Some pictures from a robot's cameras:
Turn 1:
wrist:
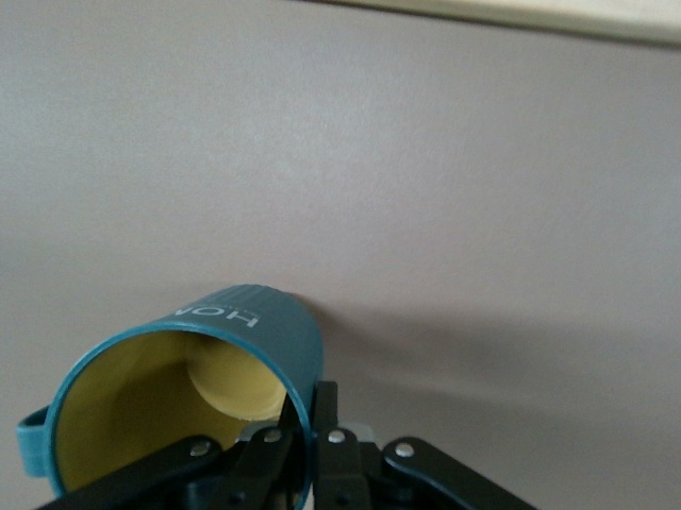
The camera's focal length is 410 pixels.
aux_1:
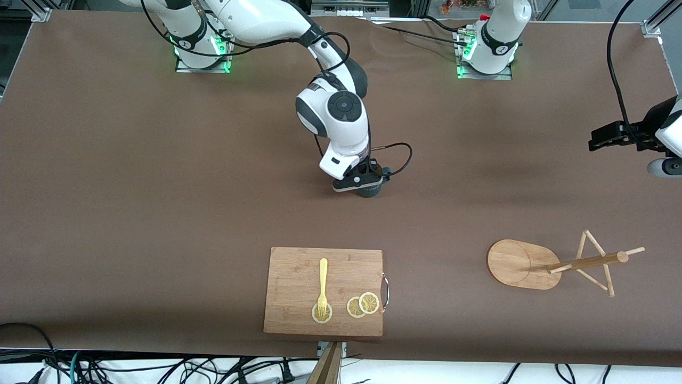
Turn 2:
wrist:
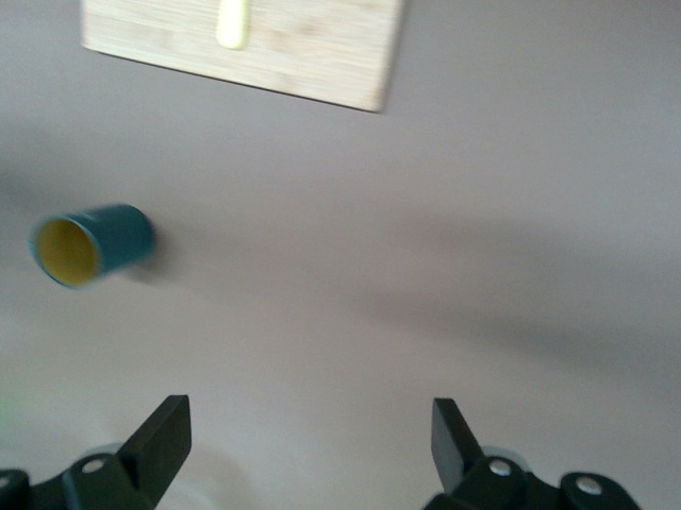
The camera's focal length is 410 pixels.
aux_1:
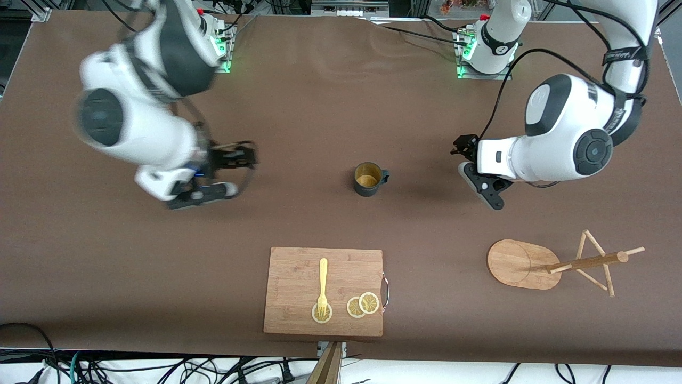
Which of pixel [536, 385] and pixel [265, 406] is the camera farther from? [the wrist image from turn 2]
Pixel [265, 406].
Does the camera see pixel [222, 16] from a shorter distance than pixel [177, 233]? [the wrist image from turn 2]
Yes.
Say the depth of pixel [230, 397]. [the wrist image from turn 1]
0.214 m.
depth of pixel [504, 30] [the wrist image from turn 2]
0.384 m.
